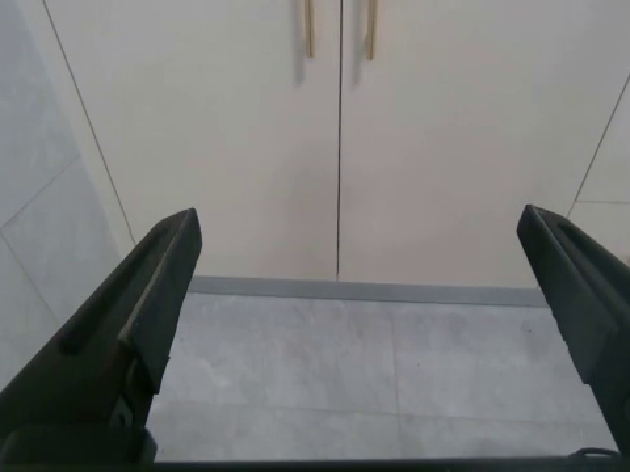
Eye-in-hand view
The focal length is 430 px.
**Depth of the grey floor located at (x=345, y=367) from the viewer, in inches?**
The estimated depth of the grey floor located at (x=345, y=367) from the camera is 35.4 in.

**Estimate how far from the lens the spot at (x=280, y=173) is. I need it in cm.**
The spot at (x=280, y=173) lies at roughly 75.3 cm from the camera.

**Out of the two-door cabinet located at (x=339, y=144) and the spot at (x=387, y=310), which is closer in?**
Between the two-door cabinet located at (x=339, y=144) and the spot at (x=387, y=310), the one closer to the camera is the two-door cabinet located at (x=339, y=144).

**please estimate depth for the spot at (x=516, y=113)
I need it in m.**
The distance from the camera to the spot at (x=516, y=113) is 0.649 m.

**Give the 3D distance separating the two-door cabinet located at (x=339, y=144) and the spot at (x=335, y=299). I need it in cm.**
The 3D distance between the two-door cabinet located at (x=339, y=144) and the spot at (x=335, y=299) comes to 43.7 cm.

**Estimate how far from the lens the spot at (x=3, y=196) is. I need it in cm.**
The camera is separated from the spot at (x=3, y=196) by 58.5 cm.

